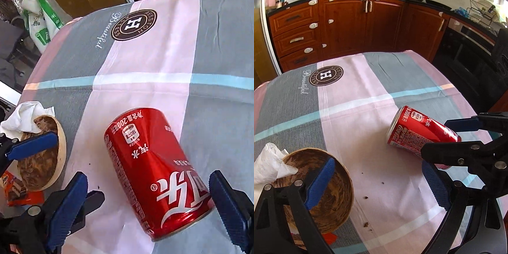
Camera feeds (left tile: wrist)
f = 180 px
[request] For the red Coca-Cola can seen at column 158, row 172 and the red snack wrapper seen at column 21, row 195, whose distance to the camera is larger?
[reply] red snack wrapper
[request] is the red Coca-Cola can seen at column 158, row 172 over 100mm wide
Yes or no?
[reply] no
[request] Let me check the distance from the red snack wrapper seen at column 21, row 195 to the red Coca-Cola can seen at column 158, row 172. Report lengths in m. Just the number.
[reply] 0.220
